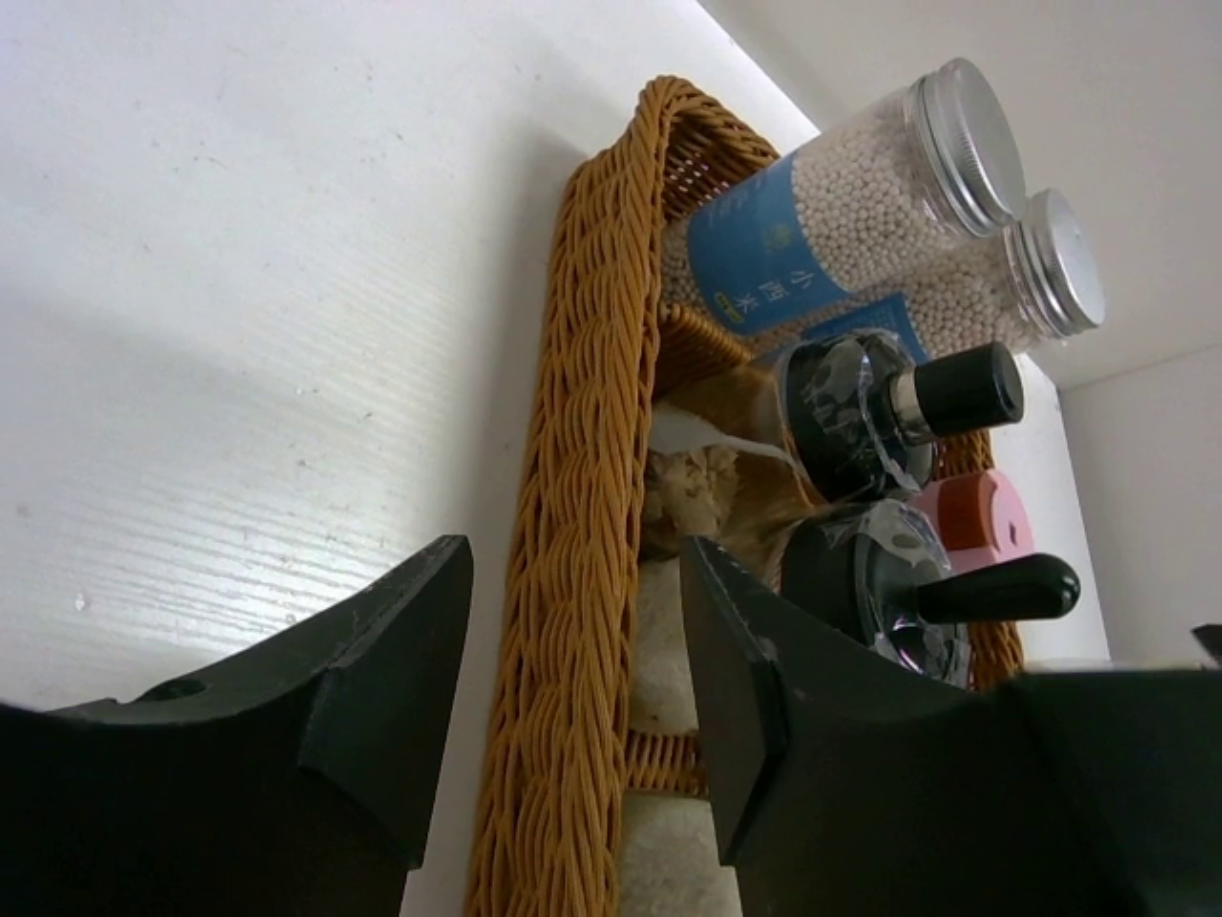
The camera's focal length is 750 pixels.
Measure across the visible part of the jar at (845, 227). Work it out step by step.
Real size: about 5.6 cm
Endpoints: (802, 146), (874, 282)
Apparent size = sqrt((874 - 802)^2 + (282 - 146)^2) = 154 px
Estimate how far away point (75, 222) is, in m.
0.197
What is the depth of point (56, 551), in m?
0.175
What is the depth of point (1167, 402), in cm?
80.0
